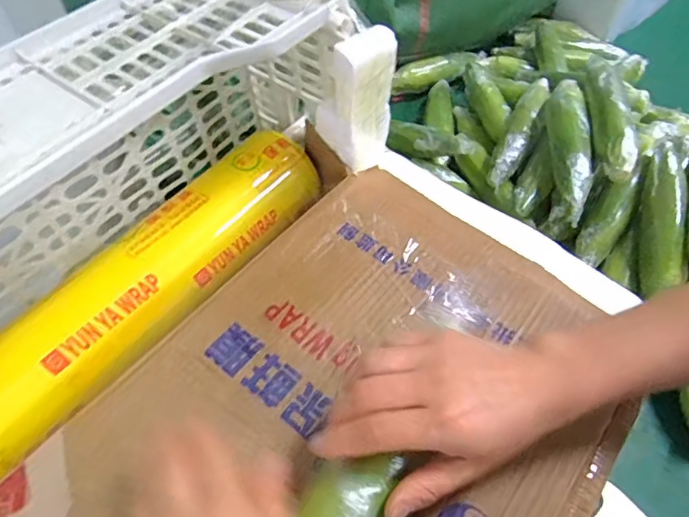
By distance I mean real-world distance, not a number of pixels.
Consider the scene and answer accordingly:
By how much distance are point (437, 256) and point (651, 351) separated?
0.610 feet

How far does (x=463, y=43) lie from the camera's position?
40.69 inches

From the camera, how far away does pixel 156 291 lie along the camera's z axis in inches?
17.65

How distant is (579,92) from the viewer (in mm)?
716

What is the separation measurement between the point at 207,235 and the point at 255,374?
156 millimetres

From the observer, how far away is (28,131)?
0.350 metres

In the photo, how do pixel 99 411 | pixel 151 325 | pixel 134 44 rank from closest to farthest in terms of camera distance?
1. pixel 99 411
2. pixel 134 44
3. pixel 151 325

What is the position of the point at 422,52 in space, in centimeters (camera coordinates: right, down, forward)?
(15.4, -40.4, 97.4)

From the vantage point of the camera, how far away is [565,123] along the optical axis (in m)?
0.672

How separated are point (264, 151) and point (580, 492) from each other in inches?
15.94

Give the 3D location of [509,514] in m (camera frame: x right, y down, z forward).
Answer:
(0.110, 0.170, 0.325)

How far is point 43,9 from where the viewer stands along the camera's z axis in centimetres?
55.5

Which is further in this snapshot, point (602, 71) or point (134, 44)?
point (602, 71)

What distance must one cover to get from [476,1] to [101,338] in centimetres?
93.1

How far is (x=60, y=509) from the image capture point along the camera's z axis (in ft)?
1.085

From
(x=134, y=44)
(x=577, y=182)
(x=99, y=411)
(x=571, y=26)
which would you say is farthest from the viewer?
(x=571, y=26)

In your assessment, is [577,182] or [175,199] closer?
[175,199]

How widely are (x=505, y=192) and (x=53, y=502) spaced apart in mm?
641

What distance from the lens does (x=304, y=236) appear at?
45.4 cm

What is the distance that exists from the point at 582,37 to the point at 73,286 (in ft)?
3.651

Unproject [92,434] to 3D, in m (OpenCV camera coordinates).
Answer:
(-0.167, 0.118, 0.349)

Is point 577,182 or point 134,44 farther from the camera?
point 577,182

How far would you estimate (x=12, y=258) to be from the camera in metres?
0.443
